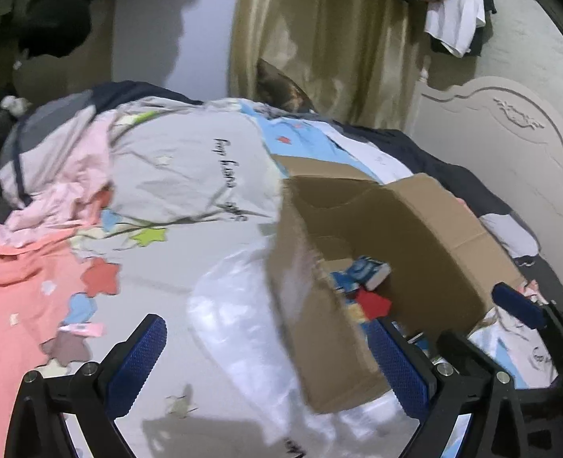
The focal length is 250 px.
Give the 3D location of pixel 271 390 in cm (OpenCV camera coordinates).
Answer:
(-0.9, 16.8, 21.6)

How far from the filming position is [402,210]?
11.95 inches

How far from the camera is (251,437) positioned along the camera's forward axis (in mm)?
178

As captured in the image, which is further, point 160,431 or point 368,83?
point 368,83

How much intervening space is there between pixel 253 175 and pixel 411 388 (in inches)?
19.03

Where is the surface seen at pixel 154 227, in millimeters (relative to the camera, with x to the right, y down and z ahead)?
(-235, -6, 413)

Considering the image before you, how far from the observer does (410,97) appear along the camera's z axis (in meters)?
1.251

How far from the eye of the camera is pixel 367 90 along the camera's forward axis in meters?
1.221

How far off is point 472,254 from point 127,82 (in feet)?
2.640

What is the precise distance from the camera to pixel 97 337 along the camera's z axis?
8.87 inches

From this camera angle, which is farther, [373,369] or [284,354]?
[284,354]

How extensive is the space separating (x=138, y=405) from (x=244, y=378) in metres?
0.127

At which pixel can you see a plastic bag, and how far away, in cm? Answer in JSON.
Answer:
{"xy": [244, 332], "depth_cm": 25.9}

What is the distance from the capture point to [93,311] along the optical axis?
9.91 inches

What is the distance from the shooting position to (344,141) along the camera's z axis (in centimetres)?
65.6

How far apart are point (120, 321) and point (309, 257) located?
260 millimetres

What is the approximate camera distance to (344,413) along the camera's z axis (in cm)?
20.8

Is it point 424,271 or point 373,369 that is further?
point 424,271
